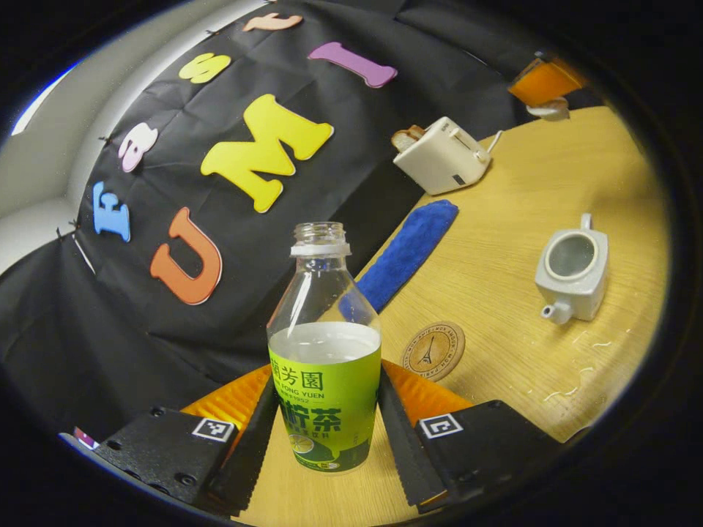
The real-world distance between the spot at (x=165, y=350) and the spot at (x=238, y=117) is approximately 88.1 centimeters.
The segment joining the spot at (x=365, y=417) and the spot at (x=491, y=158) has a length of 58.6 centimeters.
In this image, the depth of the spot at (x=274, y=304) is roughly 59.3 centimeters.
